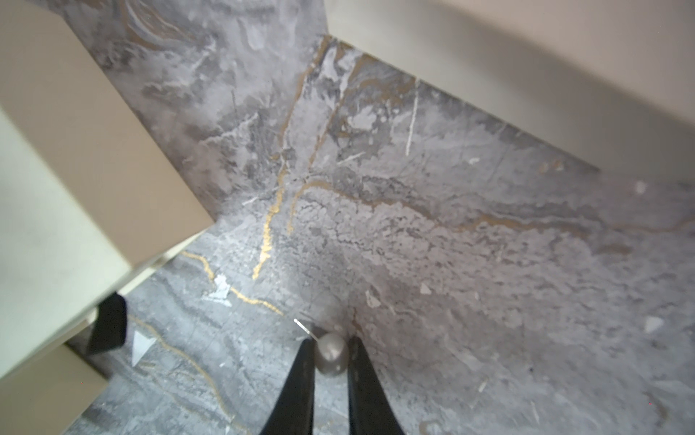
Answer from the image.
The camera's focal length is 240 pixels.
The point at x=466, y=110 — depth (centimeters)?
7.5 centimeters
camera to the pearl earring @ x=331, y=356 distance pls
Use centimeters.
9.0 centimeters
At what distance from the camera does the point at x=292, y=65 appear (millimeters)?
77 millimeters
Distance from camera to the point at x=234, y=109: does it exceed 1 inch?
yes
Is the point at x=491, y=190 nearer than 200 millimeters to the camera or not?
yes
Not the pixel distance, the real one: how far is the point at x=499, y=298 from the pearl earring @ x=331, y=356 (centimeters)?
6.5 centimeters
